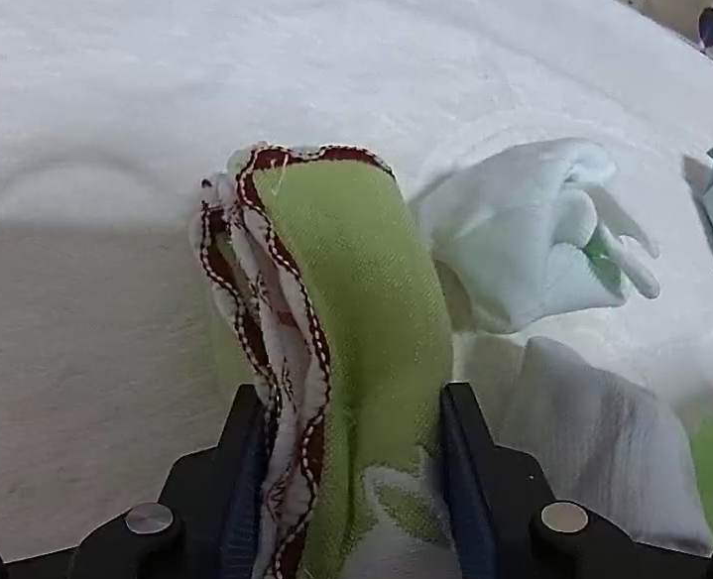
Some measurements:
Relative to the camera, the point at [281, 333] sits at a depth of 11.1 centimeters.
Of the point at [416, 144] and the point at [534, 412], the more distant from the viewpoint is the point at [416, 144].
Along the camera's viewing axis, the point at [528, 174] is 16.5 centimeters out.
From the look of it, the point at [227, 197] is 13.0 centimeters from the camera.
The estimated depth of the point at [483, 95] from the camera is 27.4 centimeters.
From the lens, the point at [220, 76] is about 21.9 centimeters away.
